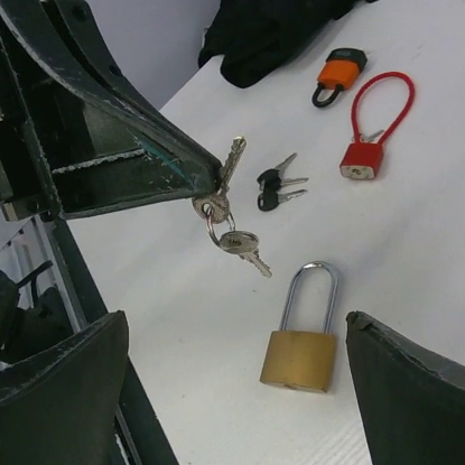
[request] If a divider were set up midway between the orange padlock located at (345, 64) and the small silver key located at (240, 243), which compartment would the orange padlock located at (345, 64) end up in, from the camera's view: right or left?
[reply] right
[request] To guard the small silver key located at (240, 243) against a sideways collision with the orange padlock located at (345, 64), on which side of the small silver key located at (240, 243) should a bumper go, left or right?
[reply] right
